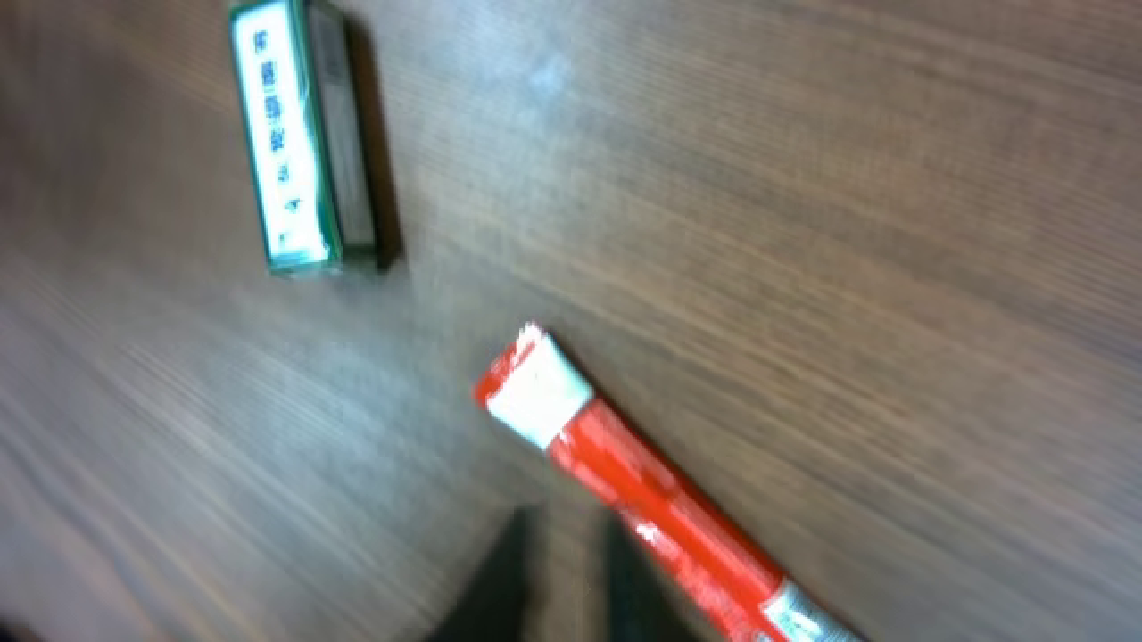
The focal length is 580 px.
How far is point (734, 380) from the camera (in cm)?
18.1
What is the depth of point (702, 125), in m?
0.17
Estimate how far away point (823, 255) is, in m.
0.17
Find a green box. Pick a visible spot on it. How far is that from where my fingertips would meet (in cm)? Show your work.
Where the fingertips would meet: pixel (564, 532), depth ≈ 9.5 cm
Green box: pixel (288, 32), depth ≈ 19.2 cm
Forward = object depth - fingertip depth = 19.2 - 9.5 = 9.7 cm
Right of the fingertips ≈ -9.3 cm
Down from the fingertips ≈ -13.1 cm
Distance = √(forward² + right² + down²) = √(9.7² + (-9.3)² + (-13.1)²) = 18.8 cm
